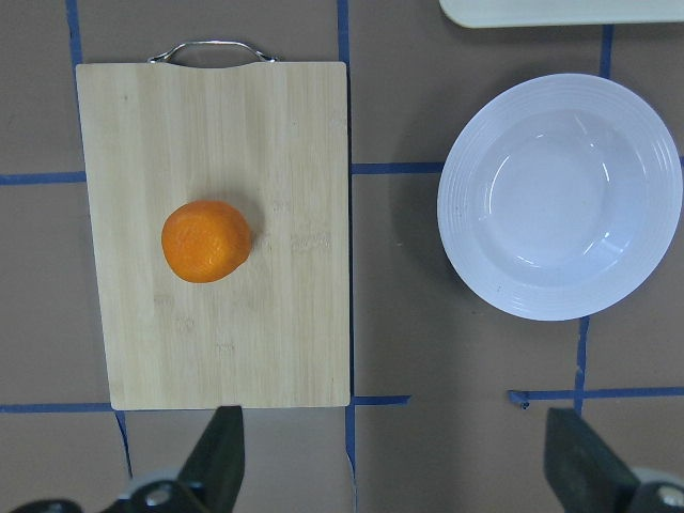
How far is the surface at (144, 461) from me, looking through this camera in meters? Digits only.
0.531
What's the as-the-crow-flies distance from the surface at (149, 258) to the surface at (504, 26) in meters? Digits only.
0.390
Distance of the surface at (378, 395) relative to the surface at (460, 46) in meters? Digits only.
0.349
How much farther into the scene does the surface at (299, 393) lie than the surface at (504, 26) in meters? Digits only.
0.066
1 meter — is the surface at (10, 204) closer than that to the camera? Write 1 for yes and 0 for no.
1
